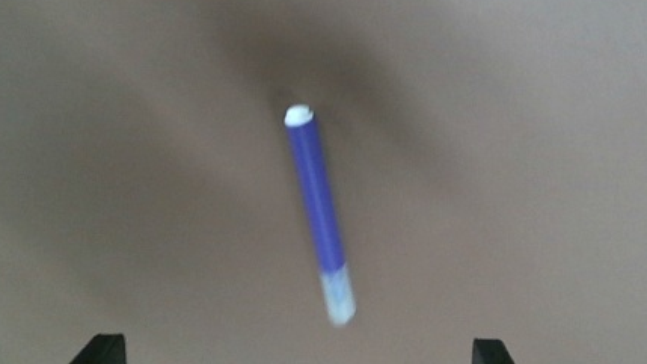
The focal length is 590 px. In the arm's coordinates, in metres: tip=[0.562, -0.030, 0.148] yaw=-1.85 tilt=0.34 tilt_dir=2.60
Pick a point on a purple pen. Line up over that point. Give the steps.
Purple pen: at (319, 210)
Where the gripper would land: (341, 140)
Error right in the image: about -0.012 m
Error up in the image: about -0.036 m
Image right, in the arm's axes = (cos(yaw), sin(yaw)) = (cos(-1.85), sin(-1.85)) = (-0.276, -0.961)
Image up, in the arm's axes = (-sin(yaw), cos(yaw)) = (0.961, -0.276)
Move = error right * image right + error up * image up = -0.012 * (-0.276, -0.961) + (-0.036) * (0.961, -0.276) = (-0.031, 0.021) m
New position = tip + move = (0.562, -0.030) + (-0.031, 0.021) = (0.531, -0.009) m
Length of the move = sqrt((-0.031)^2 + 0.021^2) = 0.037 m
Lined up before moving (within 0.02 m)? 0.037 >= 0.02, so no
